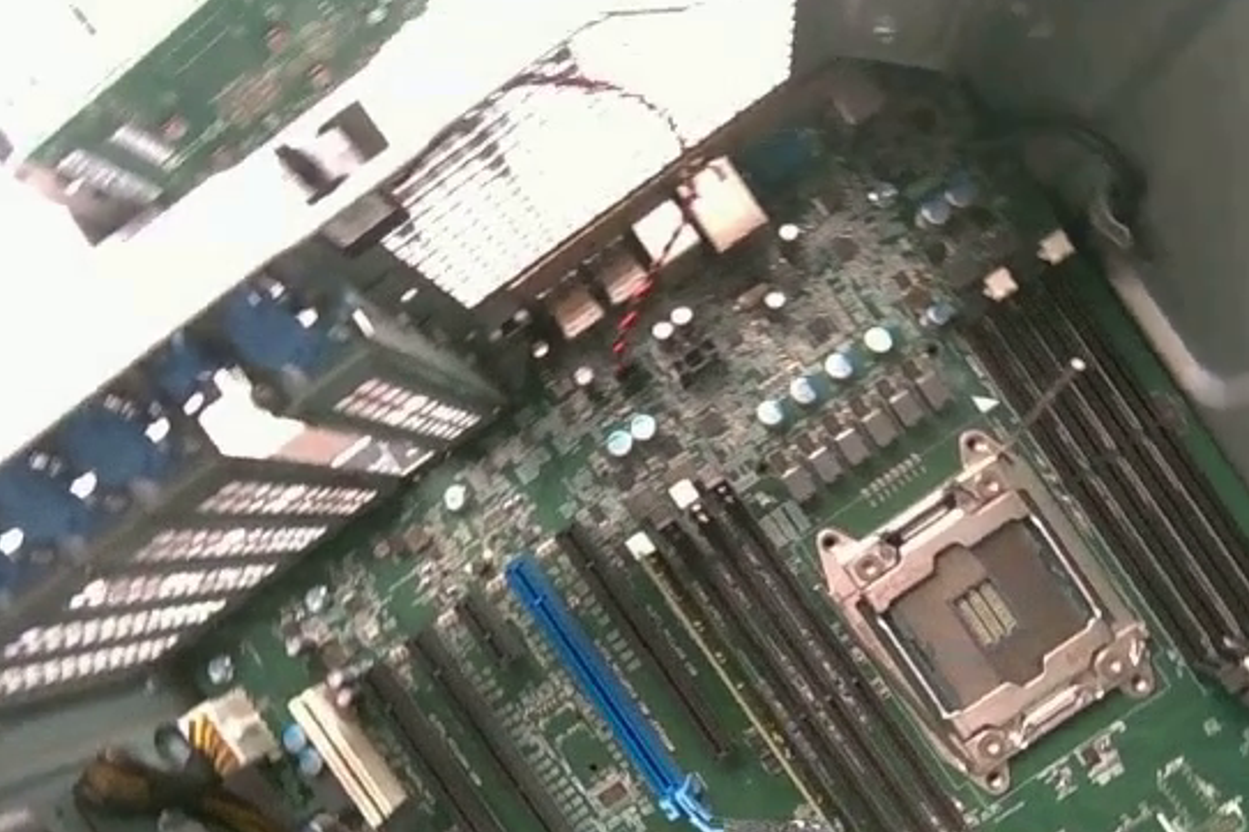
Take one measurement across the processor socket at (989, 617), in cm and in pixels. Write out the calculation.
True span ~ 8.3 cm
Edge pixels: (913, 507), (1062, 721)
Apparent span = sqrt((1062 - 913)**2 + (721 - 507)**2) = 261 px
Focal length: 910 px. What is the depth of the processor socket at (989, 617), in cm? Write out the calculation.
Depth = focal length * true span / apparent span = 910 * 8.3 / 261 = 28.9 cm
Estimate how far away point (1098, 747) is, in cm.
29.5
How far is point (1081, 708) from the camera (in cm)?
29.5
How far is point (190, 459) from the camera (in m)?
0.19
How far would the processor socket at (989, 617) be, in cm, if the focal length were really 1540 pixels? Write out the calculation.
Depth = focal length * true span / apparent span = 1540 * 8.3 / 261 = 49.0 cm
